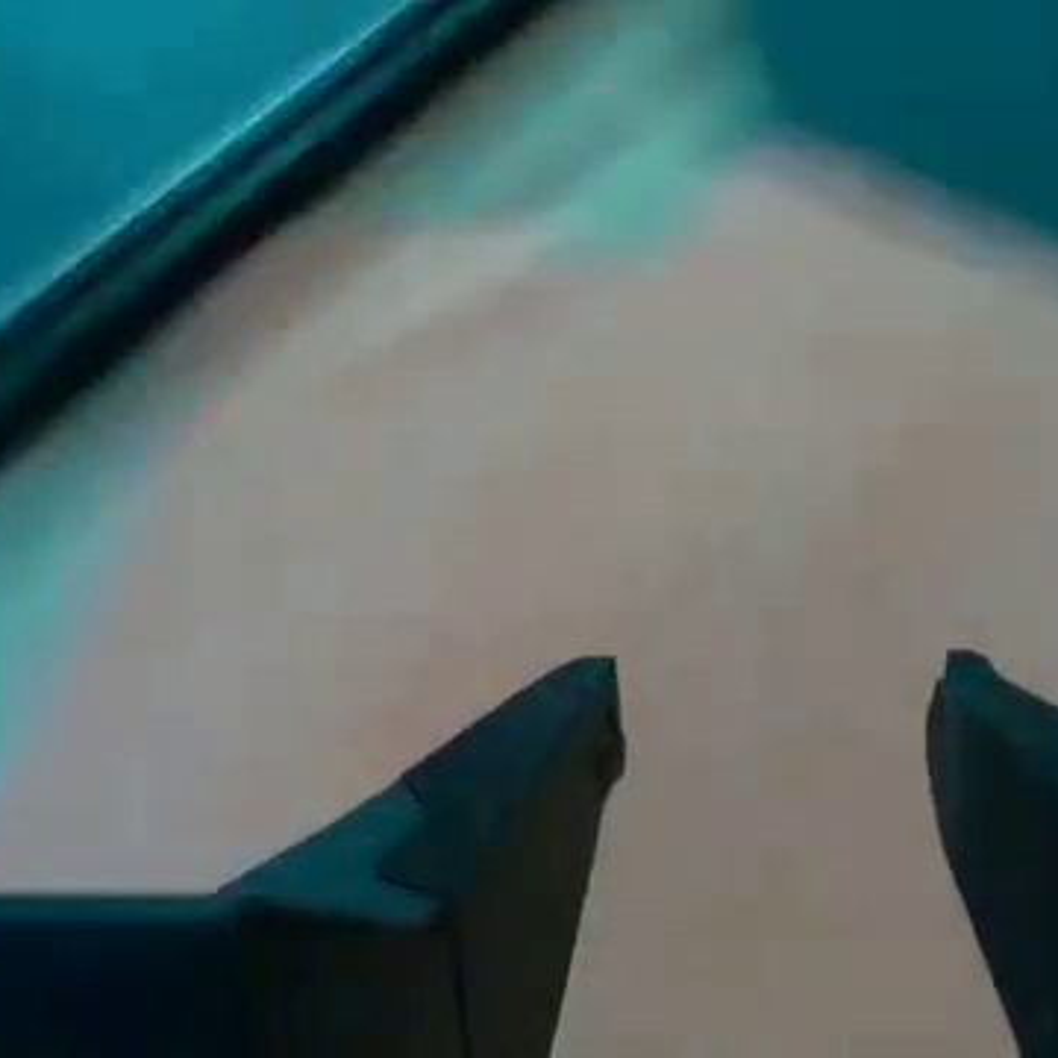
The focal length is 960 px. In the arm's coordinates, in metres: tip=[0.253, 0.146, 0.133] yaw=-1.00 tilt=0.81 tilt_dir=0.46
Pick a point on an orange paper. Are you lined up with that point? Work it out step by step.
Orange paper: at (750, 442)
Spot straight below the gripper: (645, 867)
Gap right in the image: about 0.030 m
Gap up in the image: about 0.125 m
Image right, in the arm's axes = (cos(yaw), sin(yaw)) = (cos(-1.00), sin(-1.00)) = (0.540, -0.841)
Image up, in the arm's axes = (-sin(yaw), cos(yaw)) = (0.841, 0.540)
Move = gap right * image right + gap up * image up = 0.030 * (0.540, -0.841) + 0.125 * (0.841, 0.540) = (0.121, 0.042) m
Goal = tip + move = (0.253, 0.146) + (0.121, 0.042) = (0.374, 0.188) m
Length of the move = sqrt(0.121^2 + 0.042^2) = 0.128 m
Lined up (within 0.02 m)? 0.128 >= 0.02, so no
